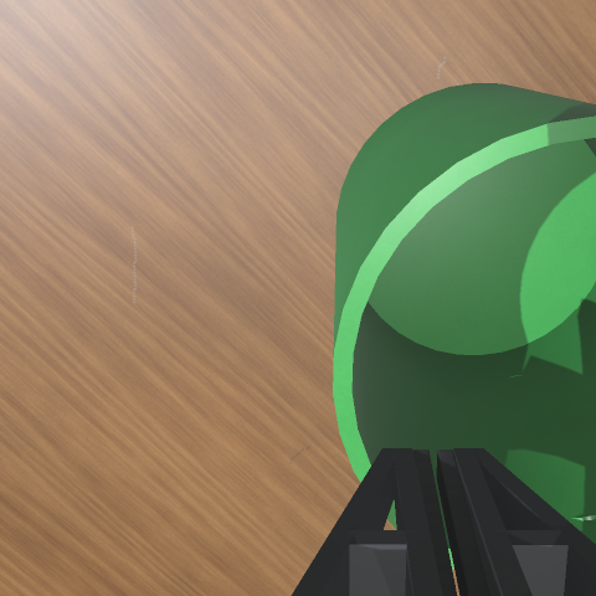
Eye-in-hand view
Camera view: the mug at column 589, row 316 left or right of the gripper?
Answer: right
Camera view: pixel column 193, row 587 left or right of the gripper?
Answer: left
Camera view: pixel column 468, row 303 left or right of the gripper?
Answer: right
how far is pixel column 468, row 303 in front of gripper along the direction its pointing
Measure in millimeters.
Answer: about 131 millimeters
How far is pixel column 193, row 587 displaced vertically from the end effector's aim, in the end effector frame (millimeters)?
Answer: down by 120 millimeters
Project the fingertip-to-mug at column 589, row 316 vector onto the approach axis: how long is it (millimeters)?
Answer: about 122 millimeters
